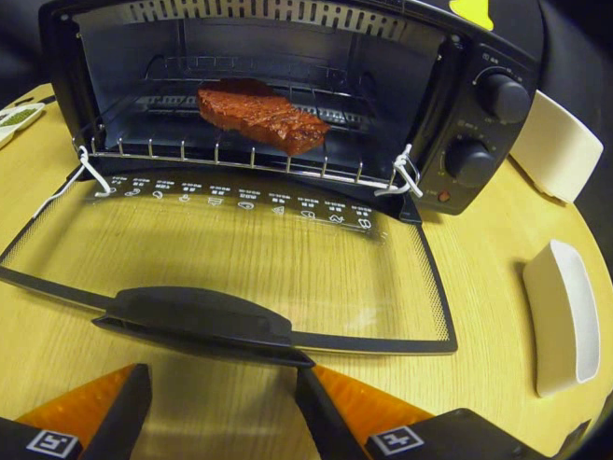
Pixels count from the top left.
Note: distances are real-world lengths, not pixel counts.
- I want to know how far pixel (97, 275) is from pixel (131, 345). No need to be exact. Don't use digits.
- Six centimetres.
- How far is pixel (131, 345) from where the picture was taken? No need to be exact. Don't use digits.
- Thirteen centimetres.
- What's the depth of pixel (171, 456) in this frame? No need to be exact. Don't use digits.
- Ten centimetres.
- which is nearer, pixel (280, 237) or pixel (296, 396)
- Pixel (296, 396).
